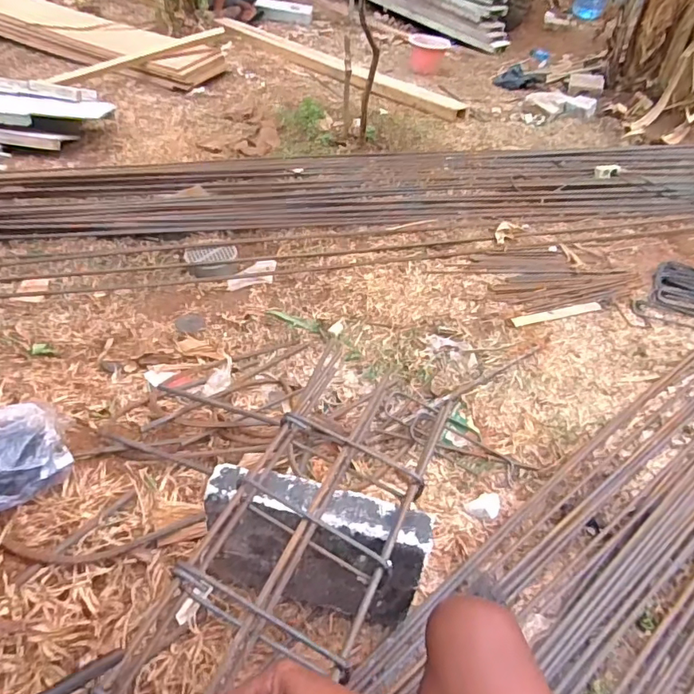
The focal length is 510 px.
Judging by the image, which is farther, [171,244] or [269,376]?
[171,244]

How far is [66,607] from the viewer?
0.772 metres

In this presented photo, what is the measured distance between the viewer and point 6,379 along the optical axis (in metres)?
1.107

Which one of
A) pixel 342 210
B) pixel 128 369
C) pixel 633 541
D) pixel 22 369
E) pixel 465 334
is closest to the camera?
pixel 633 541

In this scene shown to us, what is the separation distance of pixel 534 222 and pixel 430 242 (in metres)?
0.552

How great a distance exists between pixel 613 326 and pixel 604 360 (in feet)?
0.696

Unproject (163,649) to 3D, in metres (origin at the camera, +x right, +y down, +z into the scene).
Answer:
(-0.285, 0.470, 0.790)

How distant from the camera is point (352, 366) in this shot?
1.443m

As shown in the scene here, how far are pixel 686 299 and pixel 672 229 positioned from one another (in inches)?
28.85

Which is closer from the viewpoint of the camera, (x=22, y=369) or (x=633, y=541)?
(x=633, y=541)

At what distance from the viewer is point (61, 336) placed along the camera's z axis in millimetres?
1416

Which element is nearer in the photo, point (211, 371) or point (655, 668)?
point (655, 668)

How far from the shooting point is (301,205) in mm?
2170

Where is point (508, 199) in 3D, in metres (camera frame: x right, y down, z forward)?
(0.743, -0.681, 2.342)

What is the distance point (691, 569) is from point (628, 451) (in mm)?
281

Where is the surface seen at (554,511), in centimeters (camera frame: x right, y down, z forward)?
(44.2, 35.0, 108.3)

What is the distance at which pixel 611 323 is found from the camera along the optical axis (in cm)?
166.4

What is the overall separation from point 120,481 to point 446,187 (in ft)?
6.407

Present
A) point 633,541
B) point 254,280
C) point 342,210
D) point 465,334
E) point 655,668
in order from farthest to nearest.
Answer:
point 342,210
point 254,280
point 465,334
point 633,541
point 655,668

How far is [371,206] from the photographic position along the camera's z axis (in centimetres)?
219.4

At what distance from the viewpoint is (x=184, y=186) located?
221.1cm

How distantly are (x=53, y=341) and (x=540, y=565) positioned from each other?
4.341 ft

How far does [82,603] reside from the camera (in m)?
0.786
